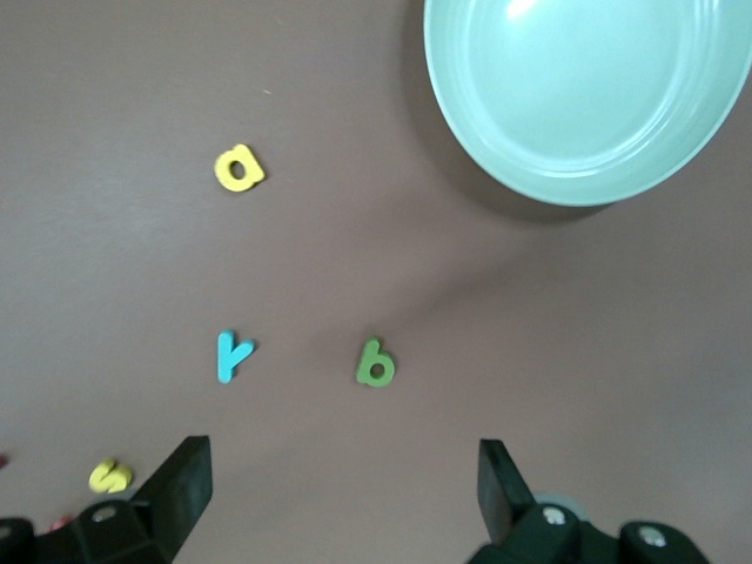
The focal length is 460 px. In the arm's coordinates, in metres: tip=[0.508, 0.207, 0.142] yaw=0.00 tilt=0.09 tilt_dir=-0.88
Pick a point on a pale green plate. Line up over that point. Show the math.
Pale green plate: pixel (588, 82)
Going straight down, the gripper lands at: (348, 330)
Error right in the image ~ 0.153 m
Error up in the image ~ 0.159 m
Image right, in the arm's axes = (cos(yaw), sin(yaw)) = (cos(0.00), sin(0.00)) = (1.000, 0.000)
Image up, in the arm's axes = (-sin(yaw), cos(yaw)) = (0.000, 1.000)
Move = error right * image right + error up * image up = 0.153 * (1.000, 0.000) + 0.159 * (0.000, 1.000) = (0.153, 0.159) m
Target = tip + move = (0.508, 0.207) + (0.153, 0.159) = (0.661, 0.366) m
Length of the move = sqrt(0.153**2 + 0.159**2) = 0.221 m
Already lined up (within 0.02 m)? 0.221 >= 0.02, so no
